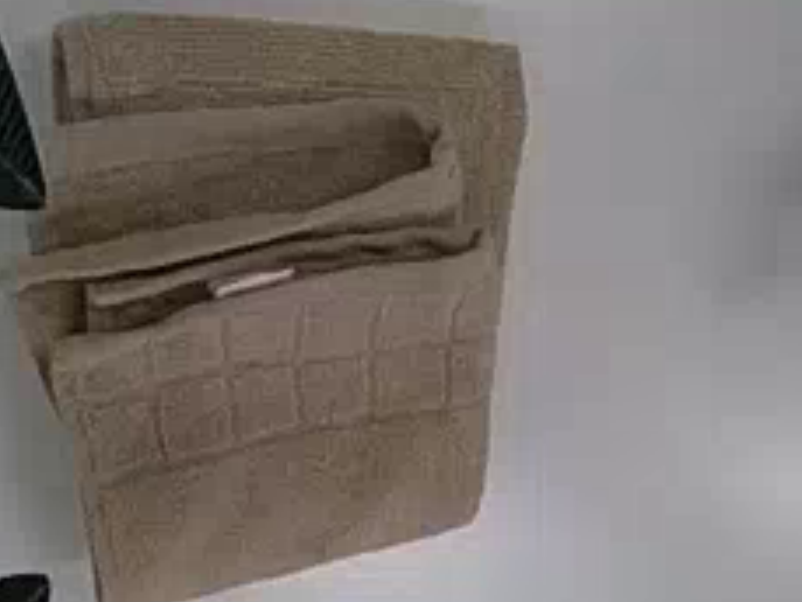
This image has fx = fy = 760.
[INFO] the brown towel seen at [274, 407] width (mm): 182
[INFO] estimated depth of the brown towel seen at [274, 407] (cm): 29.8
